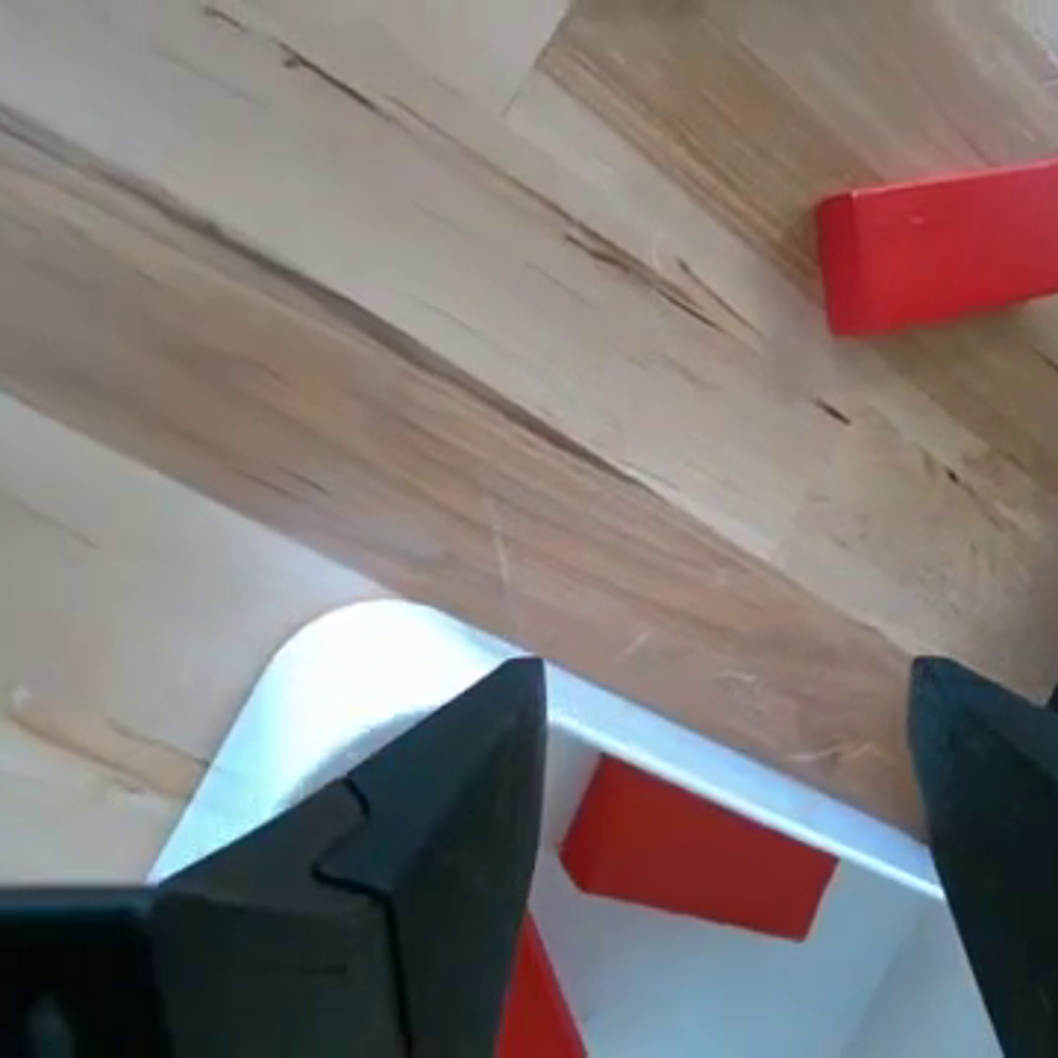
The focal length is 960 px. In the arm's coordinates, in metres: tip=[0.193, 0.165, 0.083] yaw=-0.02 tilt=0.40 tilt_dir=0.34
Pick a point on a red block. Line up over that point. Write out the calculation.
Red block: pixel (944, 248)
Going straight down, the gripper lands at: (525, 523)
Gap right in the image ≈ 0.094 m
Gap up in the image ≈ 0.057 m
Image right, in the arm's axes = (cos(yaw), sin(yaw)) = (cos(-0.02), sin(-0.02)) = (1.000, -0.020)
Image up, in the arm's axes = (-sin(yaw), cos(yaw)) = (0.020, 1.000)
Move = gap right · image right + gap up · image up = 0.094 · (1.000, -0.020) + 0.057 · (0.020, 1.000) = (0.095, 0.055) m
New position = tip + move = (0.193, 0.165) + (0.095, 0.055) = (0.288, 0.220) m
Length of the move = √(0.095² + 0.055²) = 0.110 m
Lined up to begin with (within 0.02 m)? 0.110 ≥ 0.02, so no
